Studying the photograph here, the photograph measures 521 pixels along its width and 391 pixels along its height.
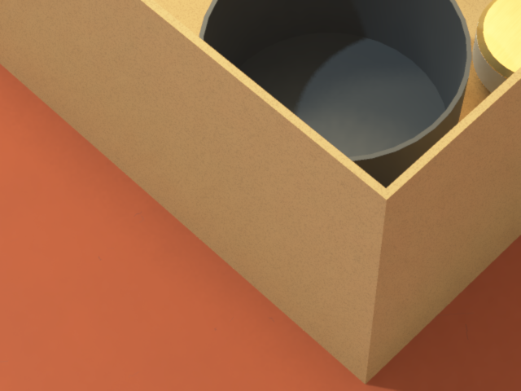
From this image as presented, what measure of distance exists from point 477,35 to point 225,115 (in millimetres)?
268

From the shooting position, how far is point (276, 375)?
955mm

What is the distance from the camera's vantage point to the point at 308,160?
802 millimetres

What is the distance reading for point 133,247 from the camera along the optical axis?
1.003 metres

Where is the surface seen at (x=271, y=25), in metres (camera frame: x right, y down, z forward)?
(0.007, -0.116, 1.059)

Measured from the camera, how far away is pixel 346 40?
107.9 cm

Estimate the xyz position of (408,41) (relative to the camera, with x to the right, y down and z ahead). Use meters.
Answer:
(0.101, -0.105, 1.057)

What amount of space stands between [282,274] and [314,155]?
16.1cm

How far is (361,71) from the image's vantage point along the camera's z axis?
3.494 ft

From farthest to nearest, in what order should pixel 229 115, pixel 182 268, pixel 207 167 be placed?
pixel 182 268, pixel 207 167, pixel 229 115

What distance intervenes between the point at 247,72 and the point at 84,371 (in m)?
0.242

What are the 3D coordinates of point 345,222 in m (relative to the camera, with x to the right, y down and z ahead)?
(0.045, 0.014, 0.818)

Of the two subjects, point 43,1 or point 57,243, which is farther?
point 57,243

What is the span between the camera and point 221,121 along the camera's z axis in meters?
0.855

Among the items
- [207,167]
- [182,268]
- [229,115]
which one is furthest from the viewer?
[182,268]

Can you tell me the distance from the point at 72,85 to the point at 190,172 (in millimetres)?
111

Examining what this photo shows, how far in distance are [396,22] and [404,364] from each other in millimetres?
240

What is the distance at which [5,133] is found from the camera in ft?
3.445

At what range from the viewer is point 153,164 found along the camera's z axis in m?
0.980

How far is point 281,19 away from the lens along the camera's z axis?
1.059m

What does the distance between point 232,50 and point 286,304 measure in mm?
187

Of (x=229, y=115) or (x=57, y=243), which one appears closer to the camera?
(x=229, y=115)
